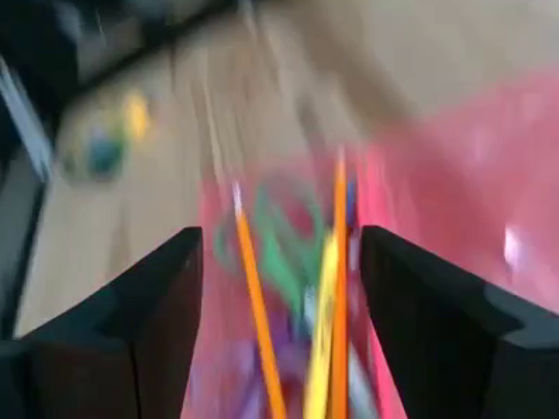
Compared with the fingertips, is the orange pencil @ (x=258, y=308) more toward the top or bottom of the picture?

bottom

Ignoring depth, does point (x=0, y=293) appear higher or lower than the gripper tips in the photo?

lower

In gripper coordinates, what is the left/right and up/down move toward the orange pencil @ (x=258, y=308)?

left by 0.001 meters; down by 0.141 meters

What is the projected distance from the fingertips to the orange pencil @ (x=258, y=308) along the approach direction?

around 0.157 meters

